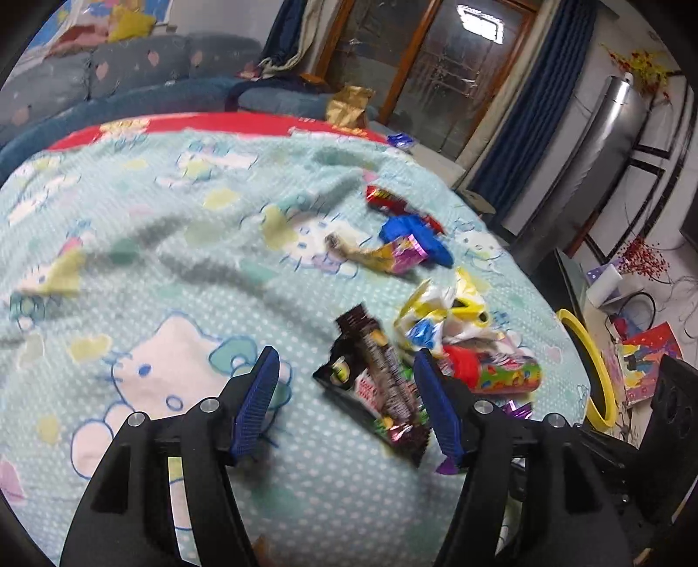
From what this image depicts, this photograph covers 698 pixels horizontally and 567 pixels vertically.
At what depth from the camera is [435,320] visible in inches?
6.52

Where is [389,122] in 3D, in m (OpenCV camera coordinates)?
(0.404, -1.572, 2.205)

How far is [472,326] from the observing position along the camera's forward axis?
0.182 m

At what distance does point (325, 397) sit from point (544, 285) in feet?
4.497

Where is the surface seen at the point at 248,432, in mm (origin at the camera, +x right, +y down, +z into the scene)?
(-31, 46, 71)

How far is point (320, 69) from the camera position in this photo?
2.015 meters

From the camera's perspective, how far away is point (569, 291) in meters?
0.828

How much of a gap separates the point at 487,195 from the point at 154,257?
218.9 centimetres

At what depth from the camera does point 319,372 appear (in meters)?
0.128

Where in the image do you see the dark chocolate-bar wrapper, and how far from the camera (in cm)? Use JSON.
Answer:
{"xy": [380, 384], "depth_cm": 12.6}

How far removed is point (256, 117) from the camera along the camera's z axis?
1.463 feet

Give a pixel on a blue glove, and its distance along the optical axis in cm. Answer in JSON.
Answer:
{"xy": [419, 238], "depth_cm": 23.5}

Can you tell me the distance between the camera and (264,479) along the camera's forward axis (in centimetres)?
9.4

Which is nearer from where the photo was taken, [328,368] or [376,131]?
[328,368]

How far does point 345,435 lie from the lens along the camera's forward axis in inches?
4.83

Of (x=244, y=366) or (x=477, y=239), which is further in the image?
(x=477, y=239)

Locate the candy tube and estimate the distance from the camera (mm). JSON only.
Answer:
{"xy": [493, 375], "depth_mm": 148}

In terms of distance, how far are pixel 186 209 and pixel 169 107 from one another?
1.782 metres

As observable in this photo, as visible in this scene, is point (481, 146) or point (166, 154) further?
point (481, 146)

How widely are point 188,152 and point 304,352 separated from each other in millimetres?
277

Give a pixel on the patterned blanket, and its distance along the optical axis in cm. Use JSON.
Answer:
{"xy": [175, 271], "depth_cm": 15.4}

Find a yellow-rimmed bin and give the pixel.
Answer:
(589, 371)

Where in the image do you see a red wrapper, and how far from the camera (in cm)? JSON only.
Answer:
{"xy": [386, 199], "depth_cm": 28.0}
